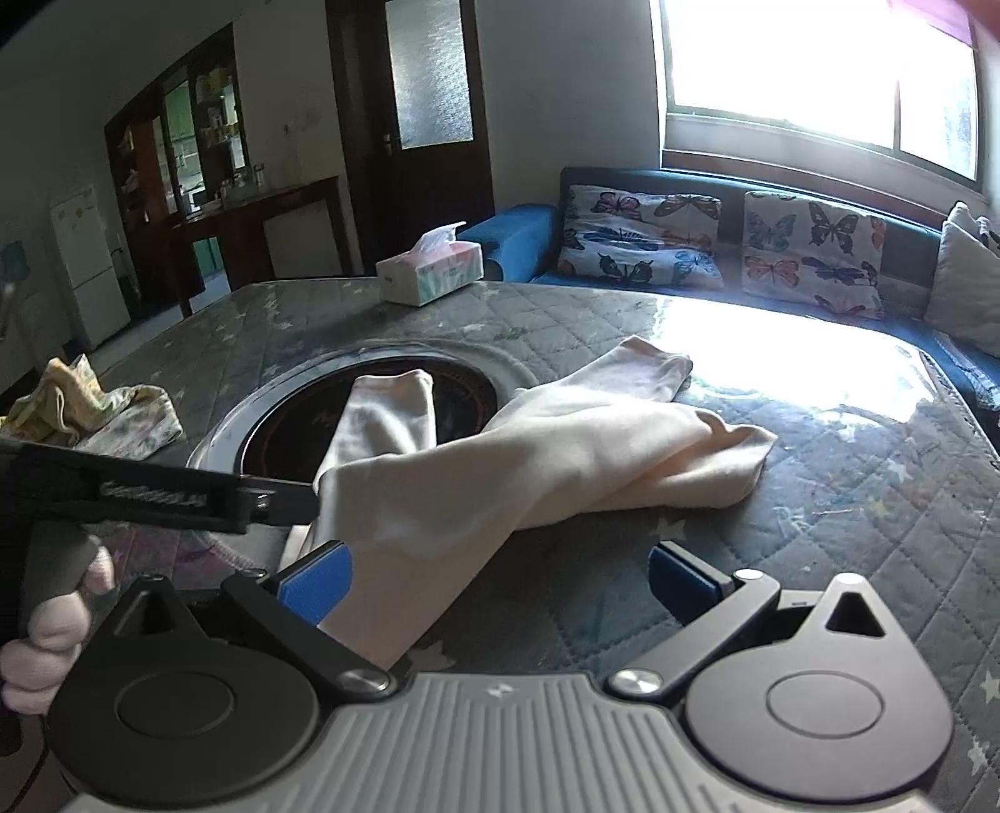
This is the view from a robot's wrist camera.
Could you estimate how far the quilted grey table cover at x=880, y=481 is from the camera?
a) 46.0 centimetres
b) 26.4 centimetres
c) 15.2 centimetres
b
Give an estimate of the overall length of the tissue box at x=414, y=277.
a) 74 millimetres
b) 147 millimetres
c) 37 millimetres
b
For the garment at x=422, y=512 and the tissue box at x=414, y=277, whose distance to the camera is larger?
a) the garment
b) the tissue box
b
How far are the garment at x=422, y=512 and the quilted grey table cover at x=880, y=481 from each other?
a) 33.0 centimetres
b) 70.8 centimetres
a
